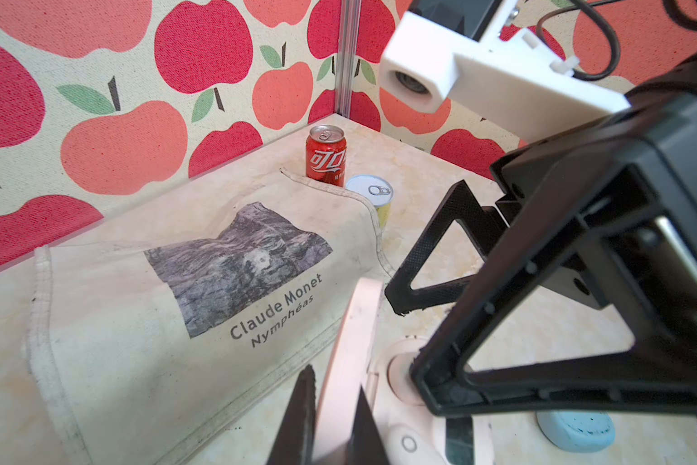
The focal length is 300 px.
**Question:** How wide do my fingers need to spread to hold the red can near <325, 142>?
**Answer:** 60 mm

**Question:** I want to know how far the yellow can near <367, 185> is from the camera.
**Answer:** 476 mm

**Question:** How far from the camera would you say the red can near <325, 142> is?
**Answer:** 455 mm

